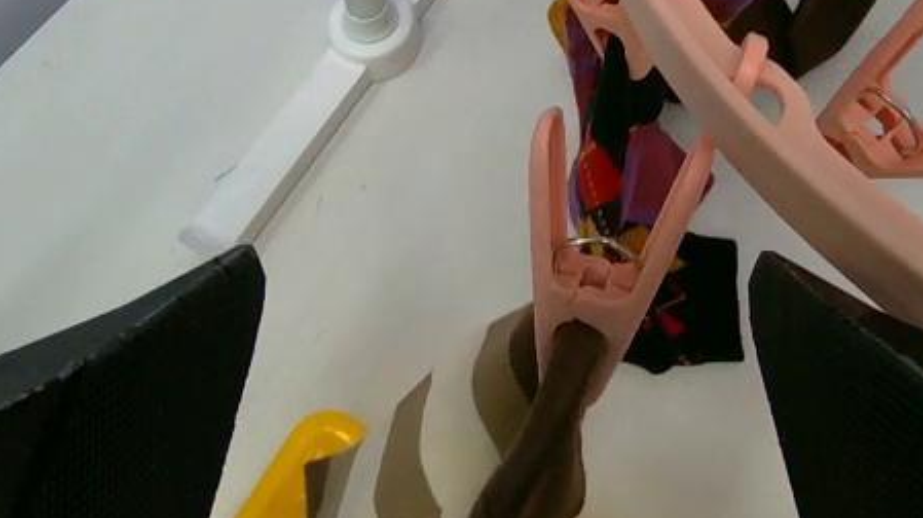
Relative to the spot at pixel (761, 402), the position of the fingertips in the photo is higher.
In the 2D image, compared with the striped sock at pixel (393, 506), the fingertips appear higher.
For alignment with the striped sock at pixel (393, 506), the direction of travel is left.
